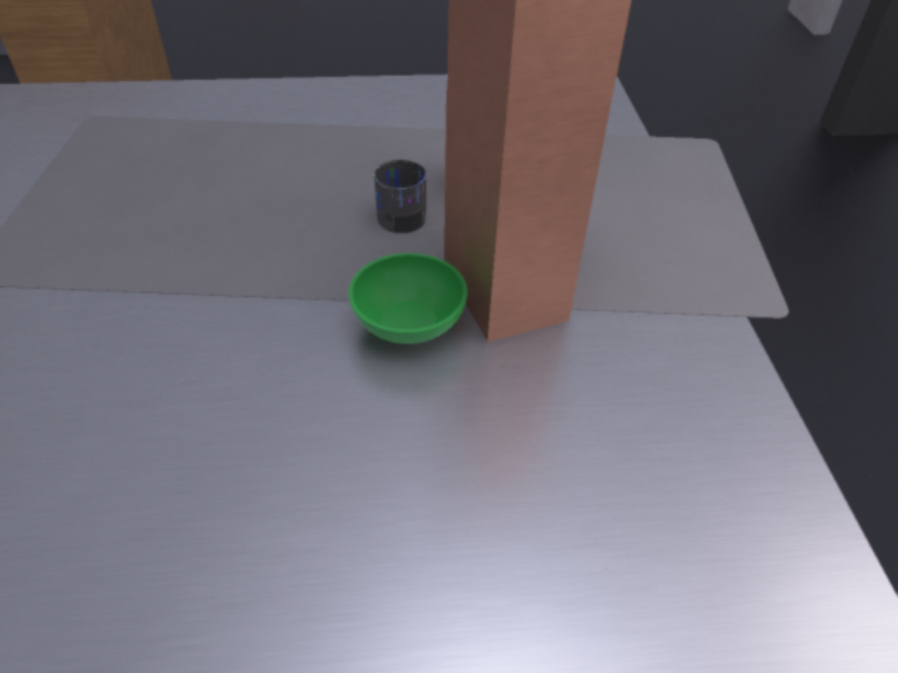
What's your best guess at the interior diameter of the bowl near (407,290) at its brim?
8.2 centimeters
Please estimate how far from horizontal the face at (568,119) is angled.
90 deg
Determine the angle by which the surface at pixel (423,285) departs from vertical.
43 deg
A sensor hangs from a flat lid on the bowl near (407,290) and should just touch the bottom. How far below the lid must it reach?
3.0 centimeters
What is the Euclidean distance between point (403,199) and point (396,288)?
8.8 centimeters
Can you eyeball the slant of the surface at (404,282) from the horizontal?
48 deg
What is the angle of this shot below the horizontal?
46 deg
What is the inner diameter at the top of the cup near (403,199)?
4.3 centimeters
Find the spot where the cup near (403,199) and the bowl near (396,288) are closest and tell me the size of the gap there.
6.8 centimeters
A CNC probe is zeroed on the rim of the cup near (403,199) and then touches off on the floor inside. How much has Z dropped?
3.9 centimeters
